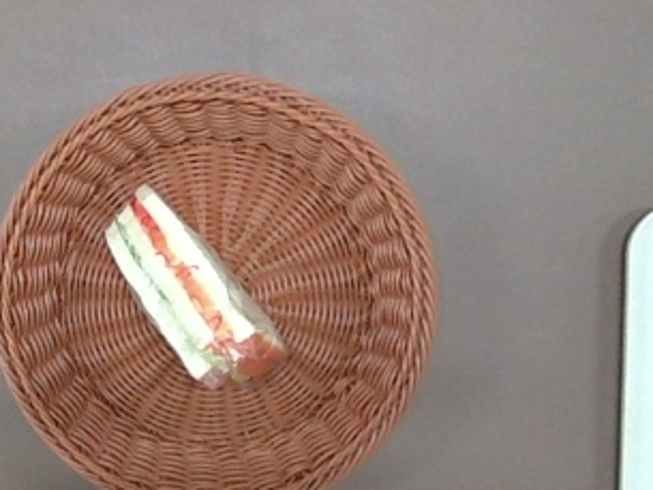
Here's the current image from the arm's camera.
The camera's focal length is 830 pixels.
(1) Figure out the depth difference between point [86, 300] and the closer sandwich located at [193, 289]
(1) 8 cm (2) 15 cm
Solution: 1
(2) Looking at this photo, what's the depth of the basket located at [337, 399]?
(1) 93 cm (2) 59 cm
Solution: 2
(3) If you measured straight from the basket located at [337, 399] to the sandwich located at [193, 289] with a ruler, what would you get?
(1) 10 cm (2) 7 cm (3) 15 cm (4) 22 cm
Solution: 3
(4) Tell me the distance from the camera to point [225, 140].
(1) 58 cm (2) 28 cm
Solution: 1
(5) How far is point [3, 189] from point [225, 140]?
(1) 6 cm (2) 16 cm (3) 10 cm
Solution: 2
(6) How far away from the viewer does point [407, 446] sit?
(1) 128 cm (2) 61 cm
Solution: 2
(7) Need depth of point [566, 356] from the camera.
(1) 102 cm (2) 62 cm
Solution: 2
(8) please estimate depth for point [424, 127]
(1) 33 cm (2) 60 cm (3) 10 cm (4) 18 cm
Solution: 2
